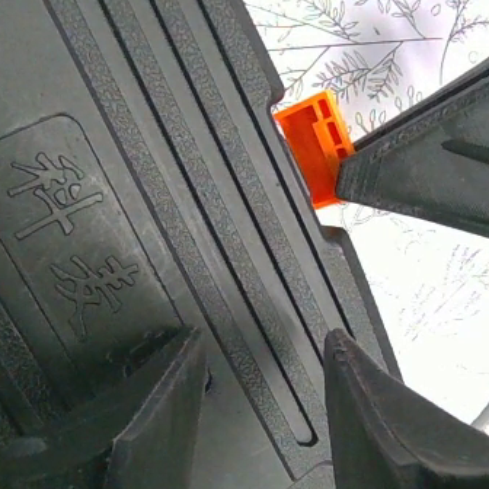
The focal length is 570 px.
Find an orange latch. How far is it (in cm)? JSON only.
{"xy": [312, 124], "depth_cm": 18.2}
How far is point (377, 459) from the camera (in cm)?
7.8
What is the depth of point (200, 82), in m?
0.141
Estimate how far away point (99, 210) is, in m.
0.132
